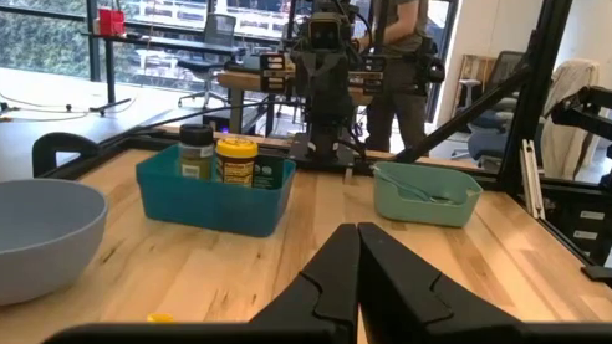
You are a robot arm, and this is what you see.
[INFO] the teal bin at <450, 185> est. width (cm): 14.7
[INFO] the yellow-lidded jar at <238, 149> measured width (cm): 4.3
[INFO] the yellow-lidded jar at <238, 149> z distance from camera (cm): 47.1
